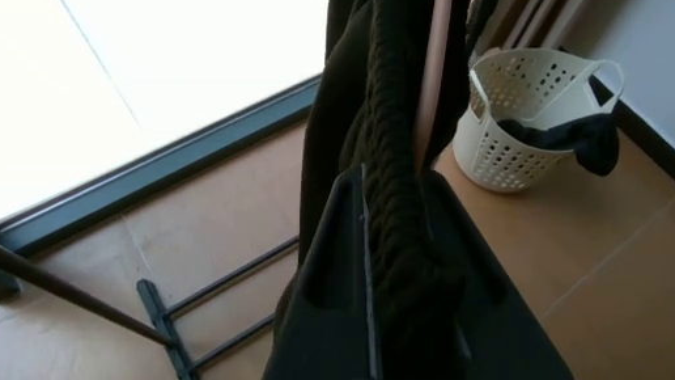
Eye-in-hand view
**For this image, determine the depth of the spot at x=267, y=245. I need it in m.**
1.213 m

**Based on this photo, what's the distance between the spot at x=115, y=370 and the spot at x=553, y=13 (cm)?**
162.8 cm

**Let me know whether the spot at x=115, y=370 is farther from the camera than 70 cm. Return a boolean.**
True

